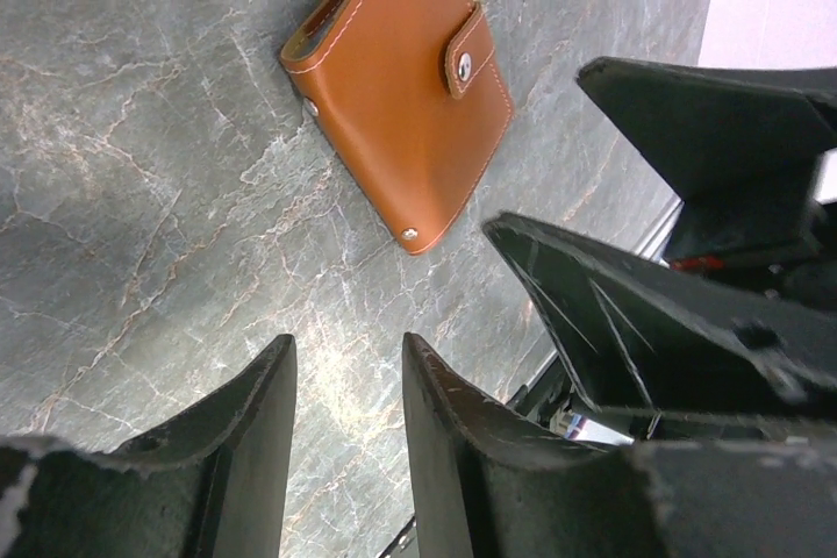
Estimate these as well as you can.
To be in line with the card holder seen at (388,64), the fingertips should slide 1.3 cm right.
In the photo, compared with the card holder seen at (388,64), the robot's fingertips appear lower.
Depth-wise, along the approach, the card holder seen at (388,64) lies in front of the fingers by 7.6 cm.
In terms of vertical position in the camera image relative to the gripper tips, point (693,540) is further down.
